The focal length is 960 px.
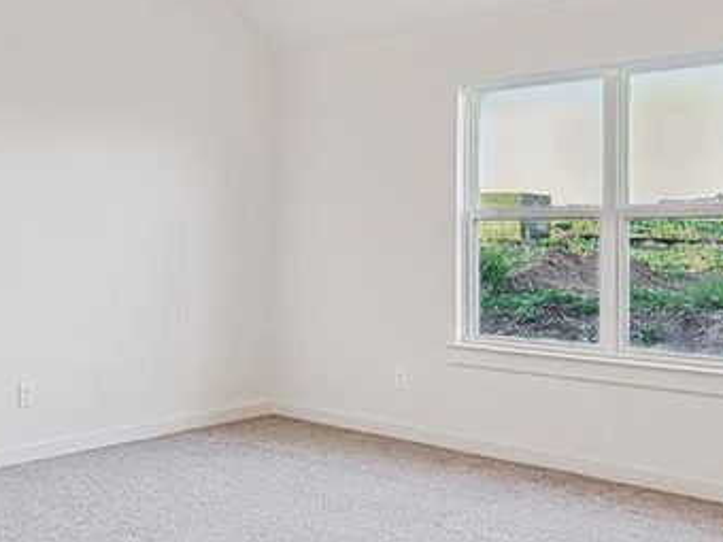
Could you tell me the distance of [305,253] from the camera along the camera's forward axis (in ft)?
19.4

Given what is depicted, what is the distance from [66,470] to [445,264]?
222 cm

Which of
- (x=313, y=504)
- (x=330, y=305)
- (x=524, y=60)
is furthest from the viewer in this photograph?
(x=330, y=305)

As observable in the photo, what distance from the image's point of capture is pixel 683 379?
4361 mm

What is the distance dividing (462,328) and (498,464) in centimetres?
78

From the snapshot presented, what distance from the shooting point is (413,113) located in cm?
537

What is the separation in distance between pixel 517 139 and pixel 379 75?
3.11 feet

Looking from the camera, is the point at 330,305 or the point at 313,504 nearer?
the point at 313,504

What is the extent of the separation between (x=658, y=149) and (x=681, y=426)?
4.21 ft

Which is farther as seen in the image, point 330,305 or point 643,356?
point 330,305

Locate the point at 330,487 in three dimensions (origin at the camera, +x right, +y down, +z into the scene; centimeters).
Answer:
(-14, 99, 440)

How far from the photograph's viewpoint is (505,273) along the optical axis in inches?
203

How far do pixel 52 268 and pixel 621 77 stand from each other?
300 centimetres

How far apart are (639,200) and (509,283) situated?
2.85 ft

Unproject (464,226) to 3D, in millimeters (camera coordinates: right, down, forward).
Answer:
(565, -248, 5261)

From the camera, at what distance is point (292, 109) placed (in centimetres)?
595

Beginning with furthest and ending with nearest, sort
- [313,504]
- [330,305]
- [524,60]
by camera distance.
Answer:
1. [330,305]
2. [524,60]
3. [313,504]

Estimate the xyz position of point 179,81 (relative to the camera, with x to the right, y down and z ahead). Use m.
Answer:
(-1.05, -1.09, 5.48)

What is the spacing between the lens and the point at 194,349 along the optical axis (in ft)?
18.4

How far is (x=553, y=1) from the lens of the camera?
4.73 metres

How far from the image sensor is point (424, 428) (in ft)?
17.6

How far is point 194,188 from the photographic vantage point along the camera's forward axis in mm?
5595

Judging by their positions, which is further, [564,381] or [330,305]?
[330,305]
